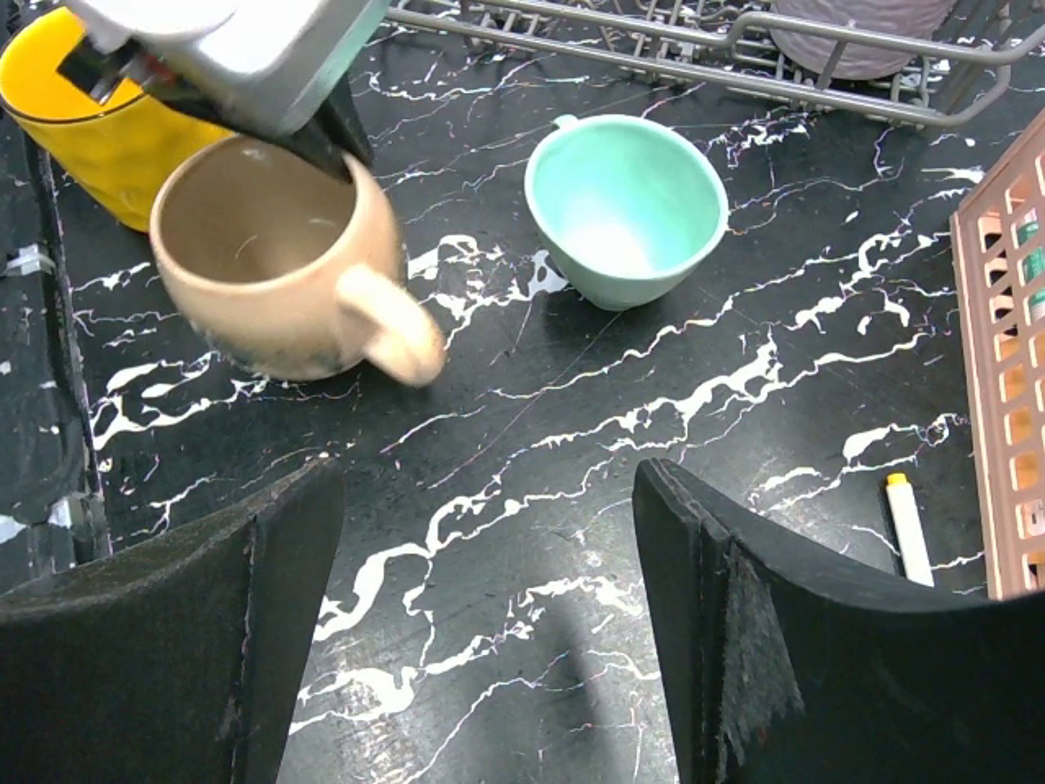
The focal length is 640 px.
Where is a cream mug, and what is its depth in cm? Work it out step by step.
Position in the image: (332, 311)
Edges: (156, 253), (404, 263)
Size in pixels = sqrt((404 - 156)^2 + (263 - 253)^2) = 248 px
Real size ≈ 9.6 cm
Depth = focal length * real size / size in pixels = 640 * 9.6 / 248 = 24.8 cm
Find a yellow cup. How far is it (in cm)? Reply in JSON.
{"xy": [124, 146], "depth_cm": 29.7}
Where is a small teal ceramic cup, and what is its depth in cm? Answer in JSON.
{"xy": [626, 200], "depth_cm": 32.8}
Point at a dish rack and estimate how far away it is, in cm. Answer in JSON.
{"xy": [715, 41], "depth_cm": 29.7}
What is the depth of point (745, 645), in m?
0.086
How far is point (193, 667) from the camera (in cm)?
7.9
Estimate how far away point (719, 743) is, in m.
0.096
